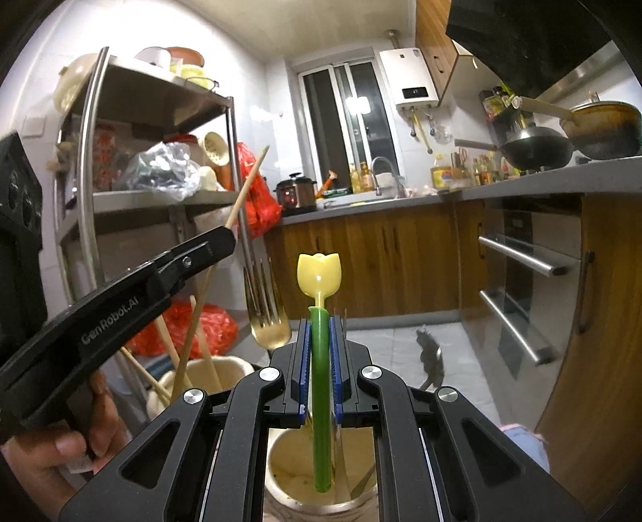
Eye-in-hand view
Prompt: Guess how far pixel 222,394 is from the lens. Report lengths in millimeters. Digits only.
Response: 72

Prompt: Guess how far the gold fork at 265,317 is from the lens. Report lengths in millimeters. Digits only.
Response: 158

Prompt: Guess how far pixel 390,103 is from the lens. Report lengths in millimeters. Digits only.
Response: 1719

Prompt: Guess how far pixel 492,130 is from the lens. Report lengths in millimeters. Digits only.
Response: 1188

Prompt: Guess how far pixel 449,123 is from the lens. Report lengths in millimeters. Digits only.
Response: 1494

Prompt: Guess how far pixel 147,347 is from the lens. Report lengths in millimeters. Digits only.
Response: 474

